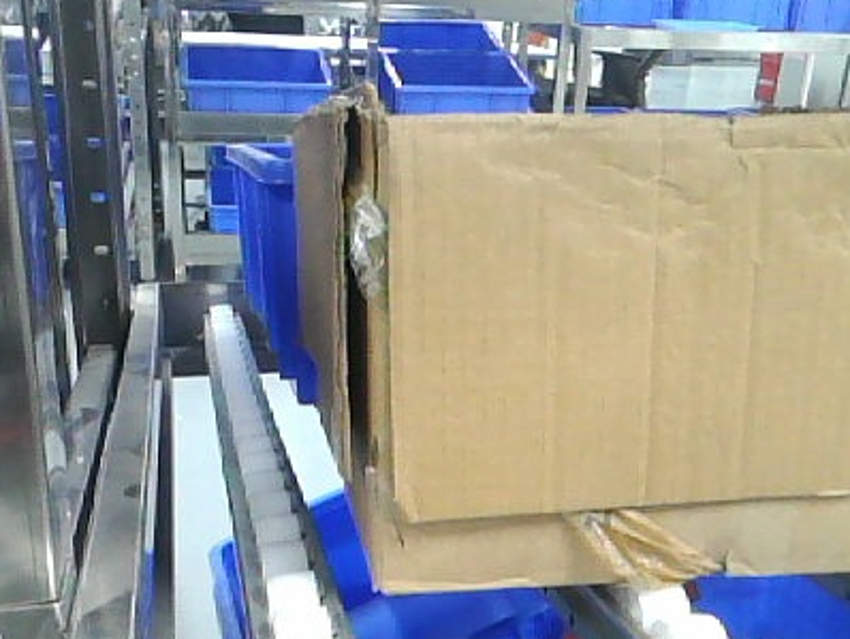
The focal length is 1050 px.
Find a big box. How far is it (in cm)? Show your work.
Location: (707, 304)
Edge pixels: (693, 118), (693, 571)
Apparent size = 571 - 118 = 453 px
True size: about 18.2 cm
Depth = focal length * true size / apparent size = 1050 * 18.2 / 453 = 42.2 cm
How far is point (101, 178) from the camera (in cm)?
91.3
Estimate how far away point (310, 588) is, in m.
0.45
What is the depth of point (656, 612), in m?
0.44
